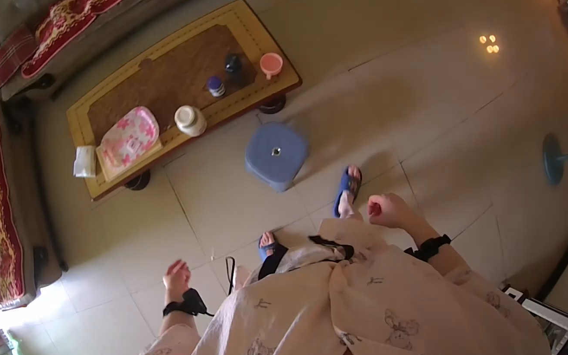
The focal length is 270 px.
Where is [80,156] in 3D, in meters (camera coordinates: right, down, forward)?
(-0.889, -0.101, 0.920)

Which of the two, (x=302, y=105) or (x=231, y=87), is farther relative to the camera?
(x=302, y=105)

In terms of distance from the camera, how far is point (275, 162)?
3.738 feet

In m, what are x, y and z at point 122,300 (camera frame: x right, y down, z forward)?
(-0.982, 0.789, 1.314)

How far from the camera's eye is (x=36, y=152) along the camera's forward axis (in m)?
1.298

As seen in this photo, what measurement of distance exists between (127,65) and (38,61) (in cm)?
74.3

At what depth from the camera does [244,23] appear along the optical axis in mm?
1030

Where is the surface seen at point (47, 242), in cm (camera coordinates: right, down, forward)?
(-149.4, 42.9, 116.2)

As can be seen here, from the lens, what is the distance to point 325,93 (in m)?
1.421

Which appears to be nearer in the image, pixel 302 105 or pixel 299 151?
pixel 299 151

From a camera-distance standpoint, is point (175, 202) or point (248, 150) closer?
point (248, 150)

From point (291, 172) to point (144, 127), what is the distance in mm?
683

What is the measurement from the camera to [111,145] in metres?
0.962

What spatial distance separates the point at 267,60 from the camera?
0.967 metres

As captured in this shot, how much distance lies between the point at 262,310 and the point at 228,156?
116.4 cm

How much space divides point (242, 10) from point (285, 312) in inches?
47.29

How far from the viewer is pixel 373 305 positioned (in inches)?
8.94

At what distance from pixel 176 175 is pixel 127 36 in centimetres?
100.1

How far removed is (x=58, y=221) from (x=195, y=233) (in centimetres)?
102.0

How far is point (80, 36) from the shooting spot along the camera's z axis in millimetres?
1044

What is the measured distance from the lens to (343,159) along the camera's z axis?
53.01 inches
